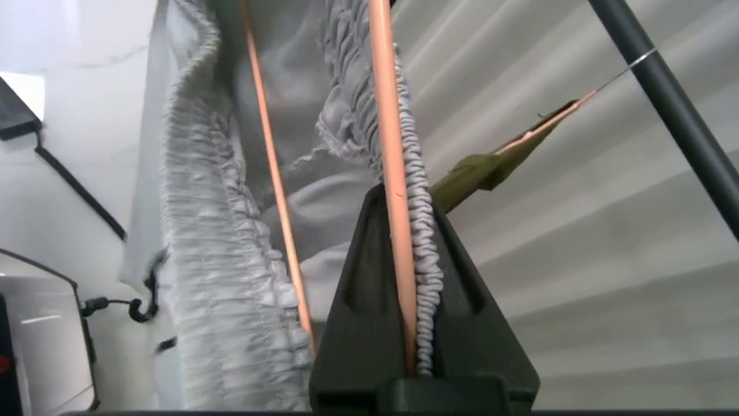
Q1. which is nearer, the spot at pixel column 110, row 91 or the spot at pixel column 686, row 366
A1. spot at pixel column 686, row 366

Q2. Compute the depth of the spot at pixel column 37, row 220 in camera coordinates. Report lengths in cm.
A2. 97.7

Q3. Find the depth of the spot at pixel column 450, row 41. Report lengths in cm.
A3. 137.9

